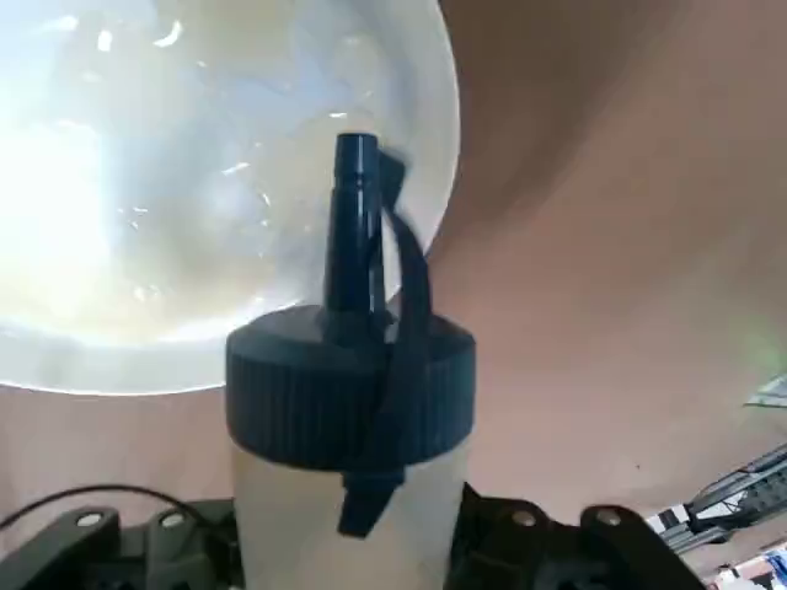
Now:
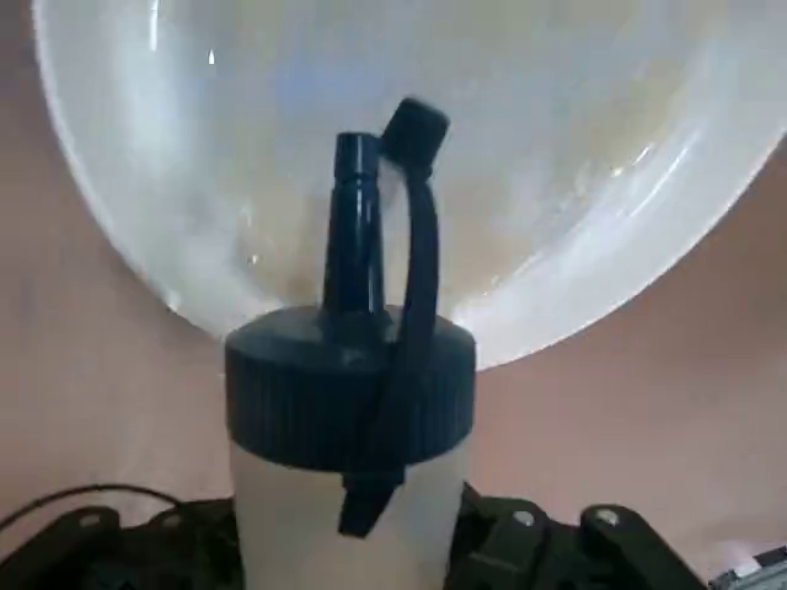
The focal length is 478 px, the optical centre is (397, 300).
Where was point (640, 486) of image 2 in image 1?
[487, 475]
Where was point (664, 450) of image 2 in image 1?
[498, 444]
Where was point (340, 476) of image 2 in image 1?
moved
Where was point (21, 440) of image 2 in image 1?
out of view
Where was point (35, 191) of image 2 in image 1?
out of view
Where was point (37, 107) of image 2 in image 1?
out of view
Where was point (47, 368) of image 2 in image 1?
out of view
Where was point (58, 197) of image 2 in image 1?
out of view
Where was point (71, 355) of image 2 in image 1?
out of view
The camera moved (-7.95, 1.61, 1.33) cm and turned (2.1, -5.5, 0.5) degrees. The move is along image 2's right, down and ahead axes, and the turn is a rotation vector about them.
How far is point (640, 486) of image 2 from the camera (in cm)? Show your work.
Same point in image 1: (487, 475)
Lens distortion: small
Without the rotation = (487, 475) rotated by (-2.1, 5.5, -0.5) degrees = (539, 499)
Parallax in x = 539 - 640 = -101 px
Pixels from centre = 539 - 397 = 142 px
Depth = (focal length · move right - pixels from centre · move ahead) / parallax = (478 · (-7.95) - 142 · 1.33) / (-101) = (-3800.1 - 188.86) / (-101) = -3988.96 / (-101) = 39.5 cm
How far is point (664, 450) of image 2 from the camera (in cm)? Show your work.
Same point in image 1: (498, 444)
Lens distortion: small
Without the rotation = (498, 444) rotated by (-2.1, 5.5, -0.5) degrees = (550, 466)
Parallax in x = 550 - 664 = -114 px
Pixels from centre = 550 - 397 = 153 px
Depth = (focal length · move right - pixels from centre · move ahead) / parallax = (478 · (-7.95) - 153 · 1.33) / (-114) = (-3800.1 - 203.49) / (-114) = -4003.59 / (-114) = 35.1 cm
